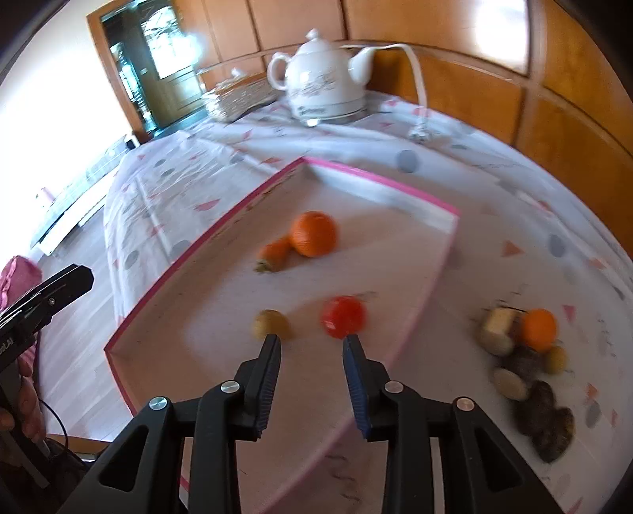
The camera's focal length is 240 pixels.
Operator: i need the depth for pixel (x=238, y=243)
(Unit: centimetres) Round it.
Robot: 24 cm
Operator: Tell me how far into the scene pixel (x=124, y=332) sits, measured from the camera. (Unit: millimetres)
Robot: 170 mm
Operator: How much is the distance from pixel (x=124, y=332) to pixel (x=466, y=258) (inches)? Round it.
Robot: 13 in
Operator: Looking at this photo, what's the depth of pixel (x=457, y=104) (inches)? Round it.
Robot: 11 in
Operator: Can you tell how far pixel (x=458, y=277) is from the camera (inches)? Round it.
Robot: 7 in
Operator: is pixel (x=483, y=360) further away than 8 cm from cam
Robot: yes
